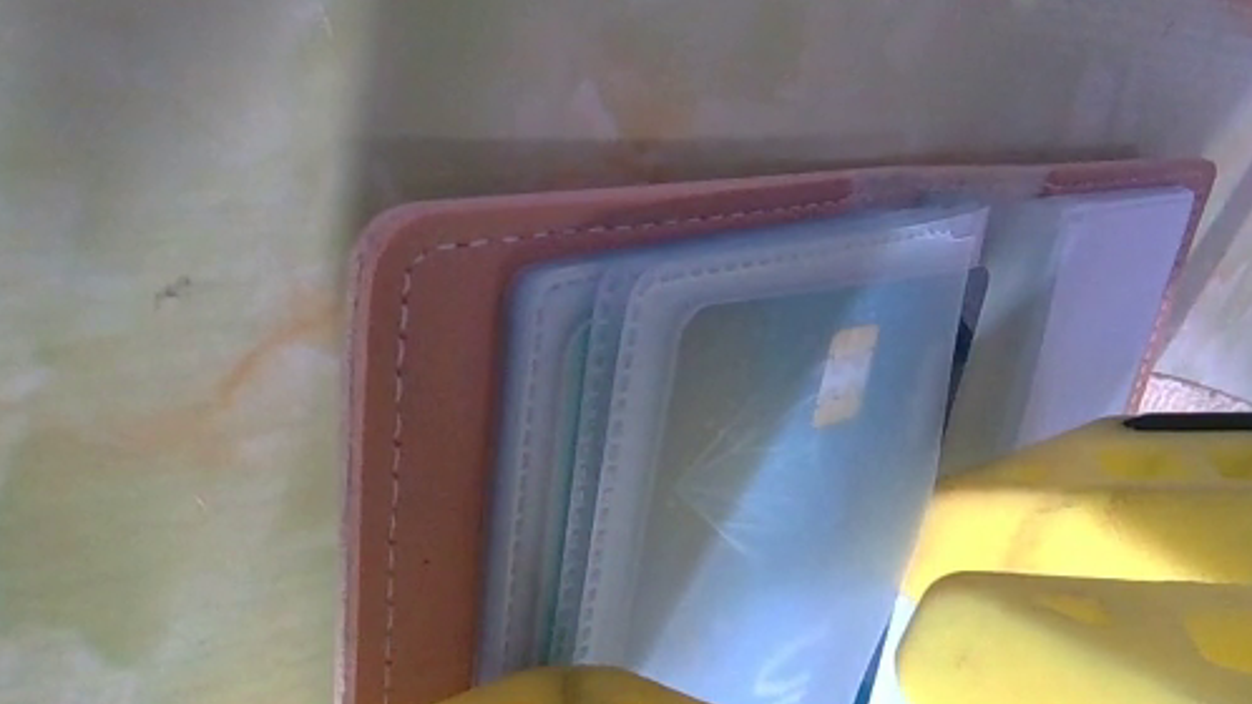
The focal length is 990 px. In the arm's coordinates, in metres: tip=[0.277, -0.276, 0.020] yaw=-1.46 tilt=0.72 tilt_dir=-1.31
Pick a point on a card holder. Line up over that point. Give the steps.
Card holder: pixel (411, 476)
Where the gripper would land: (569, 657)
Offset right in the picture ≈ -0.015 m
Offset up in the picture ≈ 0.025 m
Picture right, in the arm's axes = (cos(yaw), sin(yaw)) = (cos(-1.46), sin(-1.46)) = (0.111, -0.994)
Picture up, in the arm's axes = (-sin(yaw), cos(yaw)) = (0.994, 0.111)
Move = offset right × picture right + offset up × picture up = -0.015 × (0.111, -0.994) + 0.025 × (0.994, 0.111) = (0.023, 0.018) m
Goal = tip + move = (0.277, -0.276) + (0.023, 0.018) = (0.300, -0.258) m
Distance to move = √(0.023² + 0.018²) = 0.029 m
Already lined up (within 0.02 m)? 0.029 ≥ 0.02, so no
